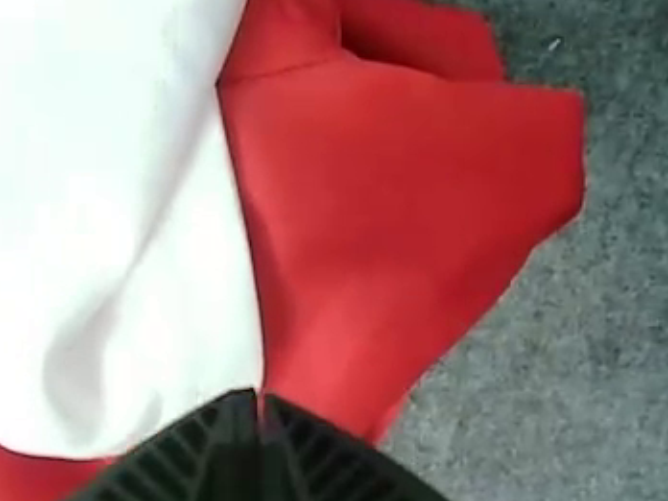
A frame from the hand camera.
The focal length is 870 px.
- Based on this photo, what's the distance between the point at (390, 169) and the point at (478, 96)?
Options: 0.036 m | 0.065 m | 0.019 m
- 0.019 m
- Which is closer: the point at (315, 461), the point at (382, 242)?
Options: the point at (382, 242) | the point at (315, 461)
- the point at (315, 461)
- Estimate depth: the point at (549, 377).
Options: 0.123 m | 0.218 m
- 0.218 m
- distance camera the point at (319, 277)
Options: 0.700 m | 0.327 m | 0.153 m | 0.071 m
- 0.153 m
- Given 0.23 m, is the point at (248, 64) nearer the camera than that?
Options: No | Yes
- Yes
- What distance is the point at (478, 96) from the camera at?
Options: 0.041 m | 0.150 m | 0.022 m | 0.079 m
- 0.150 m
